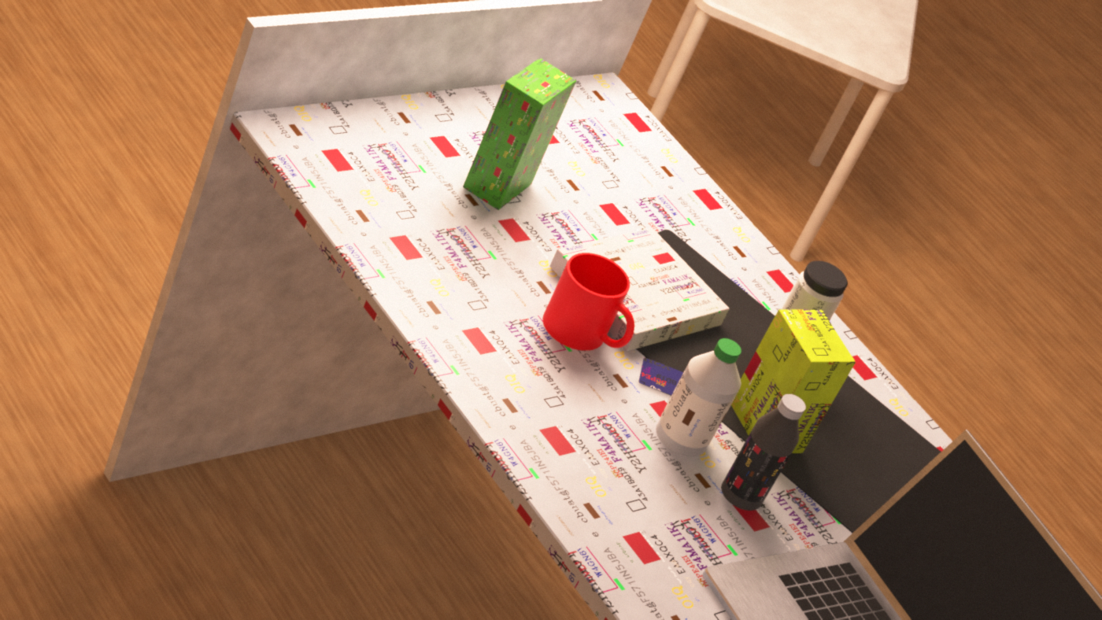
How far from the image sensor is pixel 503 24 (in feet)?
10.046

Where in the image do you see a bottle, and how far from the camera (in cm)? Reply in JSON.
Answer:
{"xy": [763, 455], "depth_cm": 256.9}

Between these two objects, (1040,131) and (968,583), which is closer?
(968,583)

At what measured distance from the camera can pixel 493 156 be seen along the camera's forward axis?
2.878 m

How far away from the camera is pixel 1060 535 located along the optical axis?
4.012 metres

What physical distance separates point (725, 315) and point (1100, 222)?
7.634 feet

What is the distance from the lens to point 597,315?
2.710m

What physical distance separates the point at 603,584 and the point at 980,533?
0.451 m

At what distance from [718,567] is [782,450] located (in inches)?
6.41

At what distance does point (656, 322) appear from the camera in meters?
2.788

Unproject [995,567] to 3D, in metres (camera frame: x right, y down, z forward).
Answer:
(0.511, 0.297, 2.501)

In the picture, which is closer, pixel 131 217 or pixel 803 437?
pixel 803 437

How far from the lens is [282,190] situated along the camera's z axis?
2806mm

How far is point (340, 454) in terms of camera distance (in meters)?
3.505

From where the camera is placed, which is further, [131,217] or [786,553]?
[131,217]

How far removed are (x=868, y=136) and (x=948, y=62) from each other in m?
1.169

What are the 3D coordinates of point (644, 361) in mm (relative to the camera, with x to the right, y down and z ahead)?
(119, 66, 2769)

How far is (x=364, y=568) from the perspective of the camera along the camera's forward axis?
333.3 cm
